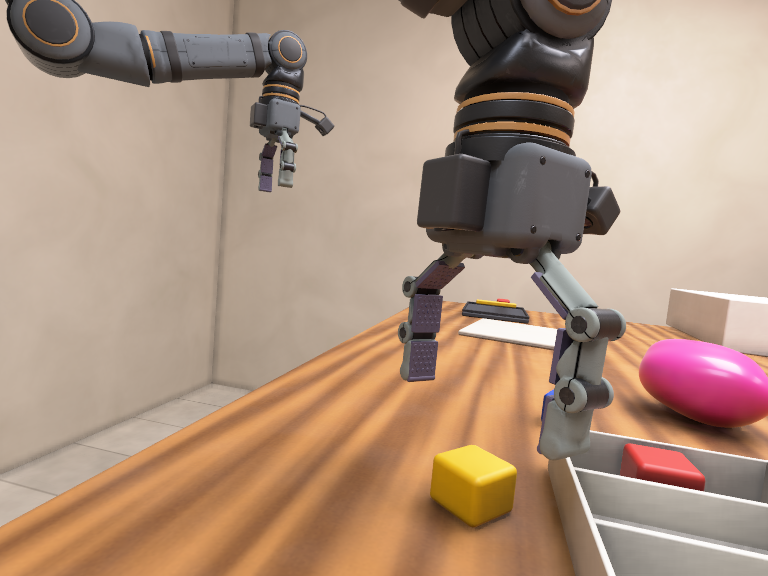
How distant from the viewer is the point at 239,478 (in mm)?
264

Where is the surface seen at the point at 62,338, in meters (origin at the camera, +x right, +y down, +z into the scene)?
(-1.230, 0.193, 1.691)

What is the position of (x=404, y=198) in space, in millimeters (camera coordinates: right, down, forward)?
(107, -468, 2312)

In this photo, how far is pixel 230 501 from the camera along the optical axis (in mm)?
240

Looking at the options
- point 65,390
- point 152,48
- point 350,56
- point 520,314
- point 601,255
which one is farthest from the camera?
point 350,56

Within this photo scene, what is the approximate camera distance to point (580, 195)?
0.730ft

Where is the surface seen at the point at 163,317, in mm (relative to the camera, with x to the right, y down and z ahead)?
(-1101, 147, 2206)

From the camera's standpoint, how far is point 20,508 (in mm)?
1353

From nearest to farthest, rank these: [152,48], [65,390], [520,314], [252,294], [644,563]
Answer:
[644,563]
[152,48]
[520,314]
[65,390]
[252,294]

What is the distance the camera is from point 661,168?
6.625 ft

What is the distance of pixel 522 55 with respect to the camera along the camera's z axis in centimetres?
21.1

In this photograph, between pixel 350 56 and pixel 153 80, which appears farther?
pixel 350 56

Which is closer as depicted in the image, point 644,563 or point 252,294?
point 644,563

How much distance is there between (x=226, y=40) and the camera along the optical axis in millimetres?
692

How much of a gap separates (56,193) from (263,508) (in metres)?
1.833

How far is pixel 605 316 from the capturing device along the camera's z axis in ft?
0.626

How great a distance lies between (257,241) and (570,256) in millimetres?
1676

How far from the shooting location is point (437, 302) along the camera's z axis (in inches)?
11.96

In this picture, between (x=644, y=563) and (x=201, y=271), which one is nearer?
(x=644, y=563)

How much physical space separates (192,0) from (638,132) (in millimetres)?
2223

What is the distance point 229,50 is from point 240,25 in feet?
7.111

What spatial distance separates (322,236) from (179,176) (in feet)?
2.525

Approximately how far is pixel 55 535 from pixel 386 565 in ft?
0.497
